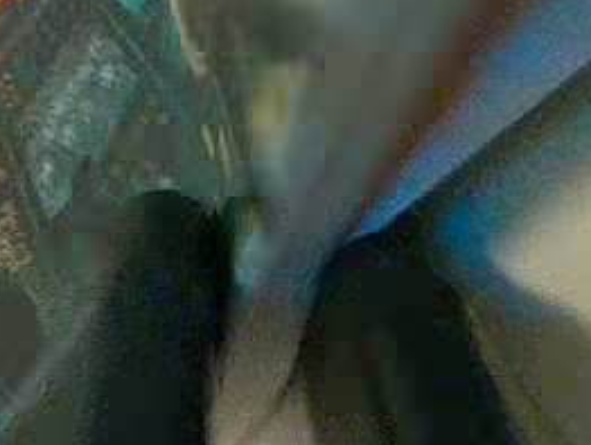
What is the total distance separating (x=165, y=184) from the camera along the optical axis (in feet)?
0.344

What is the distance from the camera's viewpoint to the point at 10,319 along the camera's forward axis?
0.132 metres

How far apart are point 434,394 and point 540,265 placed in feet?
0.077

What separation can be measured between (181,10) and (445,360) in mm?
58

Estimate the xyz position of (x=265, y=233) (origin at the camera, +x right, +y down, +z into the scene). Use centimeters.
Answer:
(-0.3, 0.1, 8.4)

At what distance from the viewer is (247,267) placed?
0.083 metres

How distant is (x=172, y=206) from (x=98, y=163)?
1.63 inches

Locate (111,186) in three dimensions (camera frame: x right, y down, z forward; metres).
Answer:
(-0.023, -0.005, 0.115)

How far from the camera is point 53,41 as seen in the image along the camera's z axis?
0.135 m

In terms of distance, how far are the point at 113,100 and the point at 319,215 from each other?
0.158 feet

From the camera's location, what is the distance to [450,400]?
0.238 ft

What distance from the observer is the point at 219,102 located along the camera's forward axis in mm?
100

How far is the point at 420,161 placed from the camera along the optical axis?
0.088 m

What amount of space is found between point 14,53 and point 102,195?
4.3 cm

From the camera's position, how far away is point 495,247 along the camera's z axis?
0.312 feet

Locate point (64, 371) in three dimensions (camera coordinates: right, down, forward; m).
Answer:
(-0.017, 0.011, 0.067)

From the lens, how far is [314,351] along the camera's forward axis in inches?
3.23
